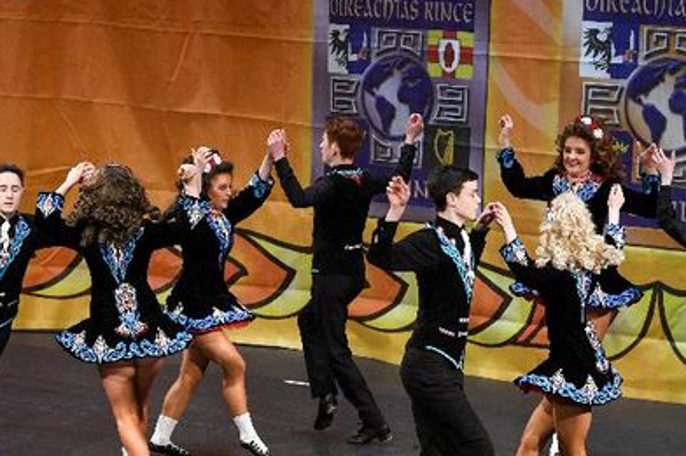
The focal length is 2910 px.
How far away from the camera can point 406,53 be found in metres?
17.2

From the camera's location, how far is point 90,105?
1831 centimetres

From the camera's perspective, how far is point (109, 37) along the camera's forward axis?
1822 cm

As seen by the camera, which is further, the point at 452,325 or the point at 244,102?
the point at 244,102

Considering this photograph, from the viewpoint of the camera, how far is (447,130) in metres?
17.1

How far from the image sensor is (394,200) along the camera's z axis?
1108 centimetres

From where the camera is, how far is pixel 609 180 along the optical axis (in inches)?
563

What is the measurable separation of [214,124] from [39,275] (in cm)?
152

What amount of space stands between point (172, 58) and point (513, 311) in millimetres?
2804

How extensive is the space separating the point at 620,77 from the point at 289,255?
276 centimetres

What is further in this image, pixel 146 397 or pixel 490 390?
pixel 490 390

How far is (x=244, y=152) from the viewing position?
17946mm

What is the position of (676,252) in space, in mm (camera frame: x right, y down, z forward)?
(1848, 136, 16133)

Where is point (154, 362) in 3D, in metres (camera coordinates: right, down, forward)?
(-0.82, 0.59, 12.68)

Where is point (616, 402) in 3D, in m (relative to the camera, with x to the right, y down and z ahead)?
(1.54, 0.99, 16.41)

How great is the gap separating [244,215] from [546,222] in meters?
2.66

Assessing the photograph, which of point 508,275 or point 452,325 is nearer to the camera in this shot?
point 452,325

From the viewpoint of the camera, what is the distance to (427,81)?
17108mm

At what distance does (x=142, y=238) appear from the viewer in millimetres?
12632

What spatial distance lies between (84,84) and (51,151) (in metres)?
0.47

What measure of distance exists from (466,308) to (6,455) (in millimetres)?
3611
